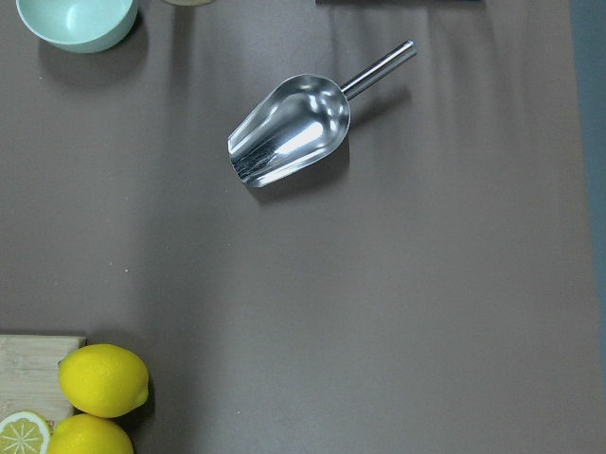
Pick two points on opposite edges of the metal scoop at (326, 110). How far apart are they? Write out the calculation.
Actual span: about 8.6 cm
Opposite edges: (295, 76), (346, 132)
Span in pixels = sqrt((346 - 295)^2 + (132 - 76)^2) = 76 px
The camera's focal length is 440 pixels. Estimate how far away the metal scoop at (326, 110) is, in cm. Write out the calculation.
Distance = focal length * actual span / span in pixels = 440 * 8.6 / 76 = 49.8 cm
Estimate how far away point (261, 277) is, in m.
0.489
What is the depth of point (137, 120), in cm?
52.1
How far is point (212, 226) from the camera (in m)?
0.499
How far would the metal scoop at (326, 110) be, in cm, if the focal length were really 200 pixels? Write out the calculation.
Distance = focal length * actual span / span in pixels = 200 * 8.6 / 76 = 22.6 cm
